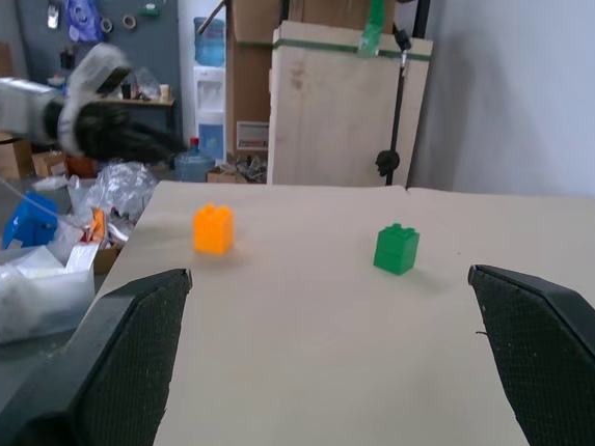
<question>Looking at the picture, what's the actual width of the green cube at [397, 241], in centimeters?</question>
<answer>3.8 centimeters.</answer>
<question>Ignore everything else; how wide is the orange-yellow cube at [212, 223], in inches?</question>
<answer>1.5 inches.</answer>
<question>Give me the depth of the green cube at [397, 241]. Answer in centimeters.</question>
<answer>40.0 centimeters.</answer>
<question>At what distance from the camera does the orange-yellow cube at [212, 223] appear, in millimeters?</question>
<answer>402 millimeters.</answer>
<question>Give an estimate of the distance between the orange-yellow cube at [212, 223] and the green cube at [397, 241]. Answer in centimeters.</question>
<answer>18.1 centimeters.</answer>
